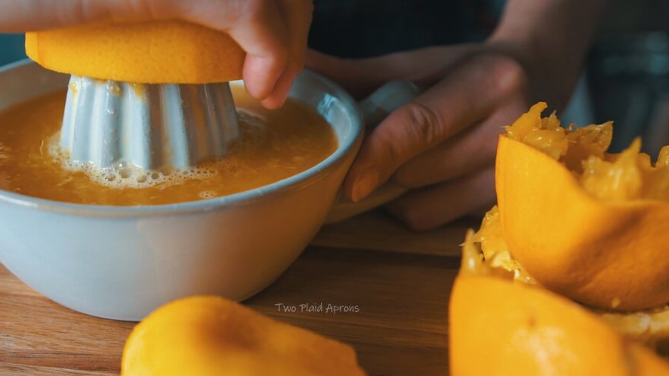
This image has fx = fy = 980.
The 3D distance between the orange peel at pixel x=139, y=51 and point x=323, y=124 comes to 4.3 inches.
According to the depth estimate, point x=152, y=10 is 12.8 inches from the camera.
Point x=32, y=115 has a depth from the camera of 17.0 inches.
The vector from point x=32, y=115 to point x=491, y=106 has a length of 8.1 inches.
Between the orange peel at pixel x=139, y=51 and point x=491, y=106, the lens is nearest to the orange peel at pixel x=139, y=51.
